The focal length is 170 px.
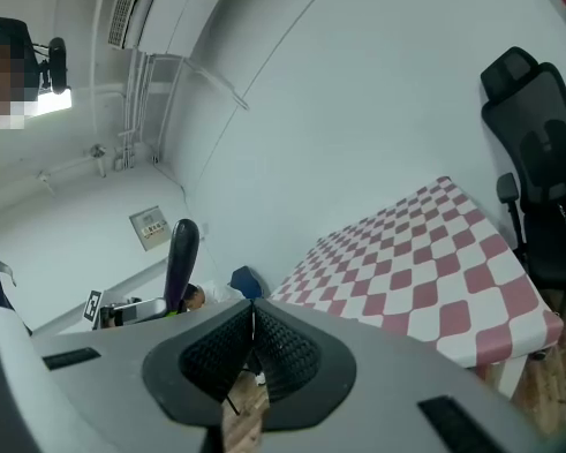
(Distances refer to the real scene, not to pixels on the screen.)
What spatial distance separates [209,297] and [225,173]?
4.162ft

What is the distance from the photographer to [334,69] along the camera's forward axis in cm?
83.7

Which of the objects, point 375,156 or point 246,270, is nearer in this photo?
point 375,156

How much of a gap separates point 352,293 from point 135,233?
8.085ft

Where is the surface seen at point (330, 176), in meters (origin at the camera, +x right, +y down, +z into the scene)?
(0.338, -0.345, 1.198)

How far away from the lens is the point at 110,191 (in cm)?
168.1

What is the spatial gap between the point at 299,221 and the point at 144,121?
2346 mm

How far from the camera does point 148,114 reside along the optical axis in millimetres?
1581

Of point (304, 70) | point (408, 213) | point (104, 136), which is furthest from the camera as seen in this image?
point (104, 136)

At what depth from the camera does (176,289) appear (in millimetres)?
211

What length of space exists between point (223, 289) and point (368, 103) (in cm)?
180.0

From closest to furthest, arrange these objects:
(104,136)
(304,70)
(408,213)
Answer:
1. (408,213)
2. (304,70)
3. (104,136)

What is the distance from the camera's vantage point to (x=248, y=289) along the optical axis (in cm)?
195.1

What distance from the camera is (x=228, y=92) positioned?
1.243m

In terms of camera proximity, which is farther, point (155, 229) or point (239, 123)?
point (155, 229)

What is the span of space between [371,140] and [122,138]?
282.8 centimetres

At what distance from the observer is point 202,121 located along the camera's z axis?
1.589m

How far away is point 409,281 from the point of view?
0.441 metres

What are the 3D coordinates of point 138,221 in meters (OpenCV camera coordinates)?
(-1.919, -0.034, 1.865)

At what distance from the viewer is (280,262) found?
1.853 m

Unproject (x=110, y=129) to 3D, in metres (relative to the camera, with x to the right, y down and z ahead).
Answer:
(-2.138, -1.208, 1.348)

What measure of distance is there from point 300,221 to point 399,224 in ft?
2.733
